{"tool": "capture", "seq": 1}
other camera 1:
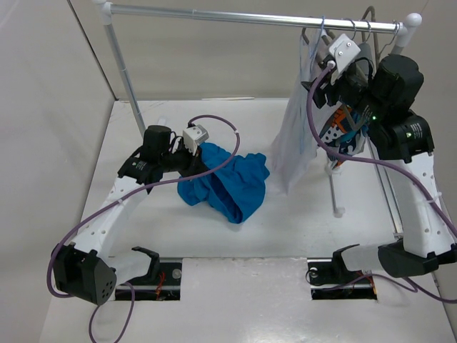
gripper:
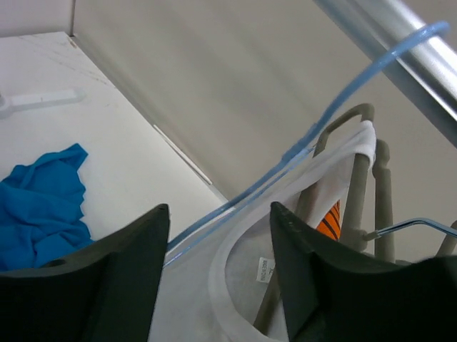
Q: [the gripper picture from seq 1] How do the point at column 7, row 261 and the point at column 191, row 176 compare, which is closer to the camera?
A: The point at column 7, row 261.
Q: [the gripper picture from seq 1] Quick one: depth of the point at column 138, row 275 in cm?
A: ~9.6cm.
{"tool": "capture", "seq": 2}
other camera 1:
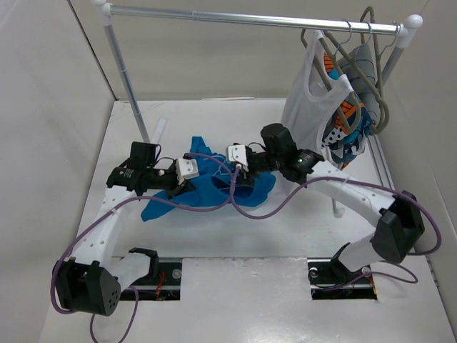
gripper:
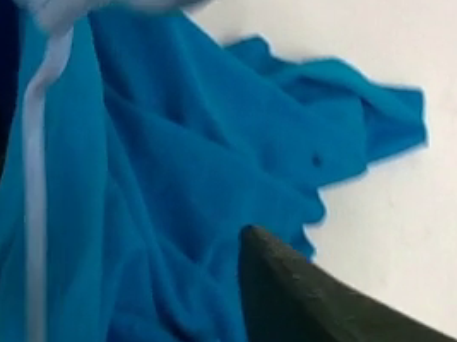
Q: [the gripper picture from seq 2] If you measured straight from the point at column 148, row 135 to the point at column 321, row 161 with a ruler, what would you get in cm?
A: ~11.3cm.
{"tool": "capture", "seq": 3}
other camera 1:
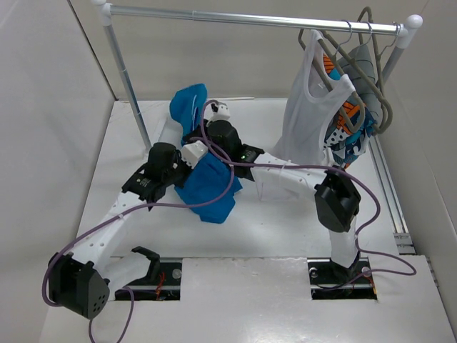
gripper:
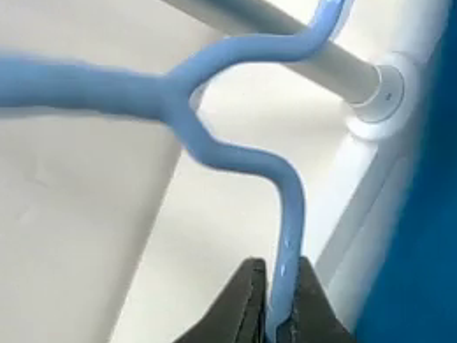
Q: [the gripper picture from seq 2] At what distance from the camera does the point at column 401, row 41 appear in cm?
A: ~48.8cm.
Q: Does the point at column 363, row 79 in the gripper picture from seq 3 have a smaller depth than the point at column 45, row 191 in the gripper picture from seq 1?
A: Yes.
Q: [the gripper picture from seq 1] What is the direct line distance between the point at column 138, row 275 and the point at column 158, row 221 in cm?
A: ~3.1cm.
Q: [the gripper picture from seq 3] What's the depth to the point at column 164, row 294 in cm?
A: ~54.9cm.
